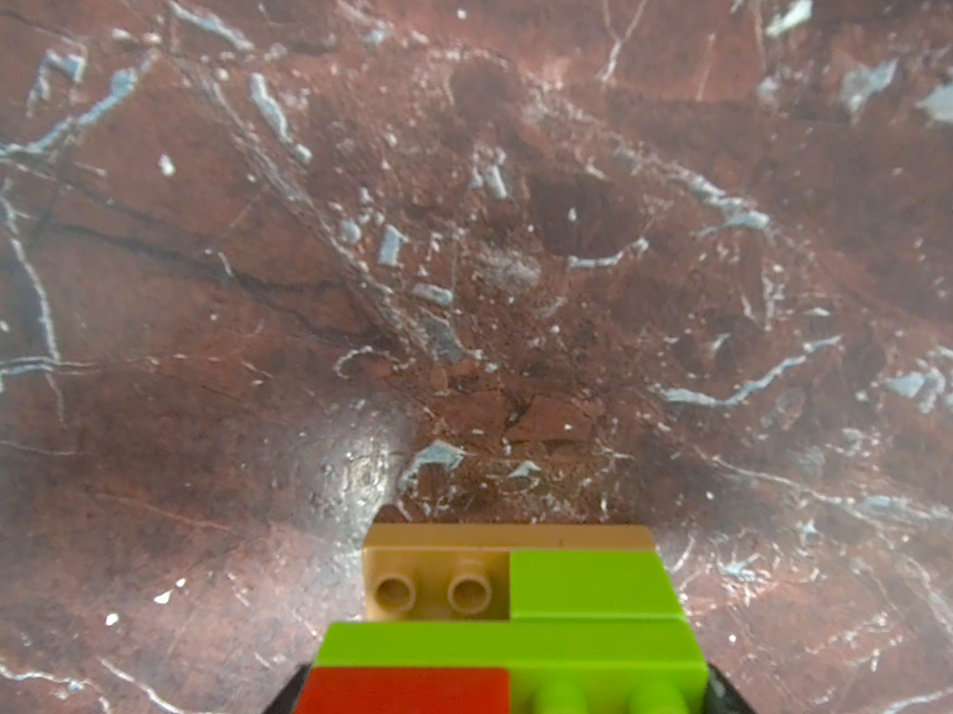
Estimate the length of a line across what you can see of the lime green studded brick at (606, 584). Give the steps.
Real size ≈ 3.2 cm
Edge pixels: (510, 585), (671, 584)
Apparent size = √((671 - 510)² + (585 - 584)²) = 161 px
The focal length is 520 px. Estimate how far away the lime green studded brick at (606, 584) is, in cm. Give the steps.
Distance = focal length · real size / apparent size = 520 · 3.2 / 161 = 10.3 cm
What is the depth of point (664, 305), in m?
0.107
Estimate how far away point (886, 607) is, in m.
0.127
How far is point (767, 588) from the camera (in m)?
0.126
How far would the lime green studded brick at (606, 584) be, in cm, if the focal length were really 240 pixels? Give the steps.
Distance = focal length · real size / apparent size = 240 · 3.2 / 161 = 4.8 cm
